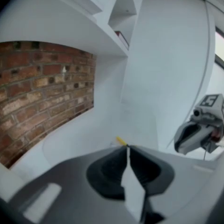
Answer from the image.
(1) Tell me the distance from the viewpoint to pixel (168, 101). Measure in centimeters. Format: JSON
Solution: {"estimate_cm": 58.9}
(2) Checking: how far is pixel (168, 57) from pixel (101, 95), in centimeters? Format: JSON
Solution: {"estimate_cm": 70.7}
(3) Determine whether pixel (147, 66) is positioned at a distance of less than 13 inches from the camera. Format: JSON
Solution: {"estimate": false}
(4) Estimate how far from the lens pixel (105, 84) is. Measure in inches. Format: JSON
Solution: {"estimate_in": 20.1}
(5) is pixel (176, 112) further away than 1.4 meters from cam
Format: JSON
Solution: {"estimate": false}
